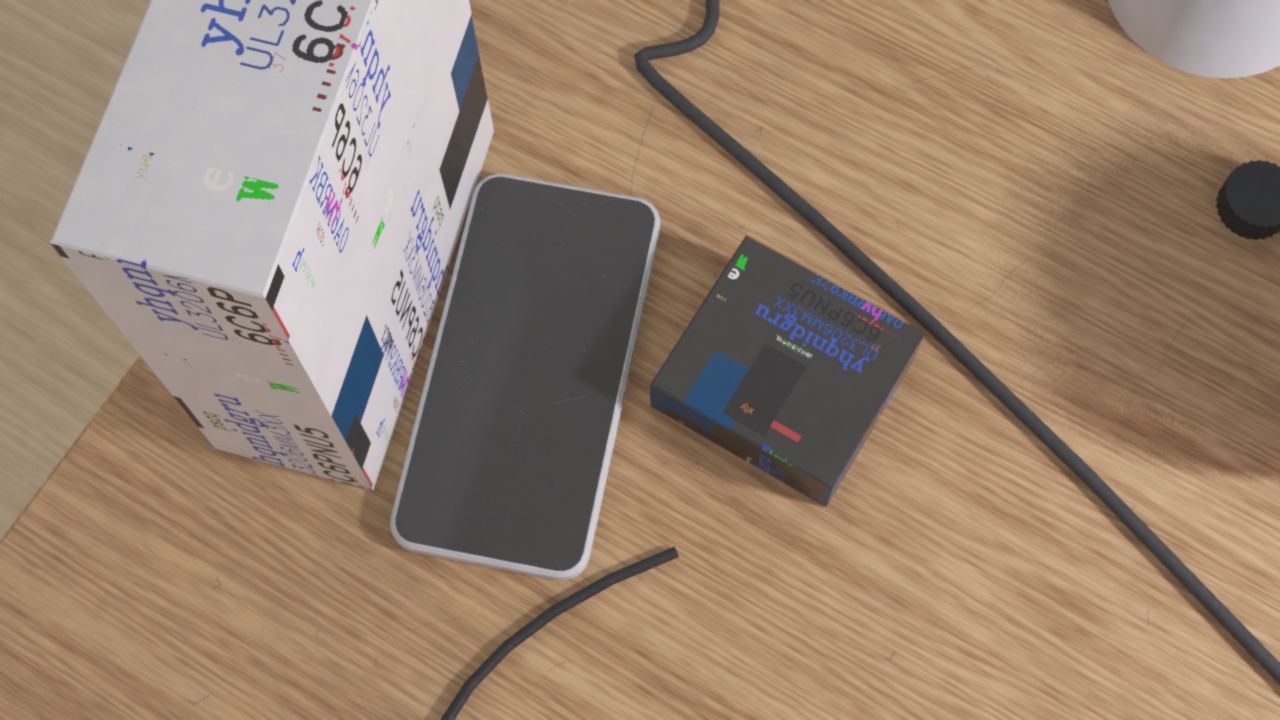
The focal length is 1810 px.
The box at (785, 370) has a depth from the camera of 26.0 inches.
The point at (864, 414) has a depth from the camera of 25.8 inches.
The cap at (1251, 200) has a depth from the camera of 27.4 inches.
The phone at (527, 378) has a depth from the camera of 26.8 inches.
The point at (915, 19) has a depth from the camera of 29.1 inches.
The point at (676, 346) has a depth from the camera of 26.2 inches.
